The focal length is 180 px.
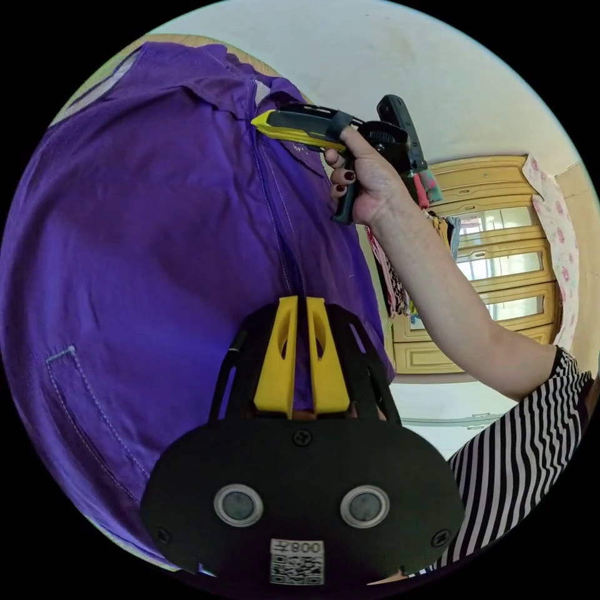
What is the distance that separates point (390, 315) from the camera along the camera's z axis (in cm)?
70.2
